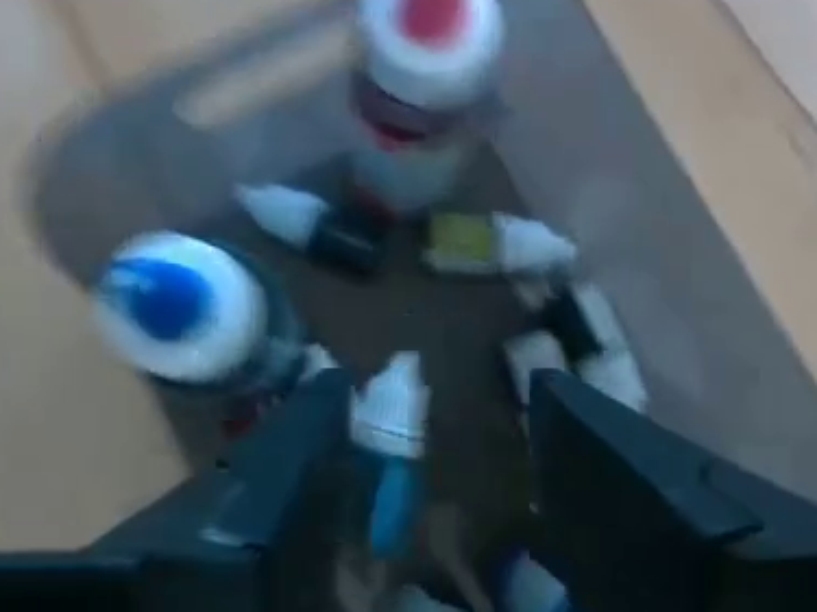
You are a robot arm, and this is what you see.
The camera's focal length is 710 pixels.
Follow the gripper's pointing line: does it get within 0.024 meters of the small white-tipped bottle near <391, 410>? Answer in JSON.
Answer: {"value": false}
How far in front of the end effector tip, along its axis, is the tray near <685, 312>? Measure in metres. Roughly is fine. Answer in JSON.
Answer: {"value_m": 0.13}
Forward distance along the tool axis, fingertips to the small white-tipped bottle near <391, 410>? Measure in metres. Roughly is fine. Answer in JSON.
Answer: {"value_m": 0.09}
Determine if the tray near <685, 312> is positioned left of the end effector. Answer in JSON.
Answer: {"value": false}
